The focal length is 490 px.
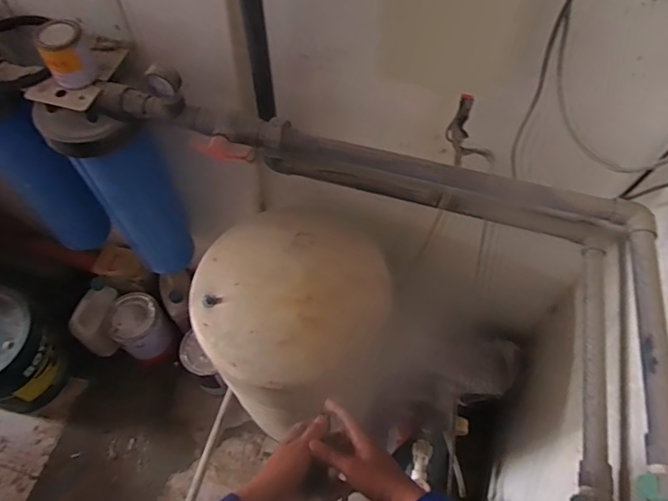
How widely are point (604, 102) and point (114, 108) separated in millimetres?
753

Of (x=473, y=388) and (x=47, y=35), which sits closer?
(x=47, y=35)

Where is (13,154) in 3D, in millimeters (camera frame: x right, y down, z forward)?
(-638, -191, 970)

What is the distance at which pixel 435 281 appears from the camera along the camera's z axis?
1240 mm

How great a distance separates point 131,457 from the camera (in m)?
1.498

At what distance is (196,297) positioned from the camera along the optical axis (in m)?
0.930

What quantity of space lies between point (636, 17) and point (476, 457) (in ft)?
3.956

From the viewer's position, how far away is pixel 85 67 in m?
0.784

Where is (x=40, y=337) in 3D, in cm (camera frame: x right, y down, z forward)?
(-81.4, 24.1, 135.3)

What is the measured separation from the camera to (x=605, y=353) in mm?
818

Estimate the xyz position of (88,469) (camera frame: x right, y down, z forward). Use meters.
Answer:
(-0.740, 0.660, 1.477)

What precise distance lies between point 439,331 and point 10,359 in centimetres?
112.5

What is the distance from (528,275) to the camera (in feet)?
3.869

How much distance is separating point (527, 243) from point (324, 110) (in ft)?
1.975

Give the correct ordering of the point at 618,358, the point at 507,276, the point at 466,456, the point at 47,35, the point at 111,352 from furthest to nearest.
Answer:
1. the point at 111,352
2. the point at 466,456
3. the point at 507,276
4. the point at 618,358
5. the point at 47,35

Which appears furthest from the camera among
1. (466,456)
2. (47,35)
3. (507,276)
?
(466,456)

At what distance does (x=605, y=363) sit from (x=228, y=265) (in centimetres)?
66.9

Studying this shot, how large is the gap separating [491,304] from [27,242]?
1.491 m

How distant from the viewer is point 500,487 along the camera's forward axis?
1238 mm

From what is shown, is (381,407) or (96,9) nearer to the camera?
(96,9)

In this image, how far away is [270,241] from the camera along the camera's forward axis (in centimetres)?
93.3

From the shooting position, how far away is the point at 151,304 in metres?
1.505

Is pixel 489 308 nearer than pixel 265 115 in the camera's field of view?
No
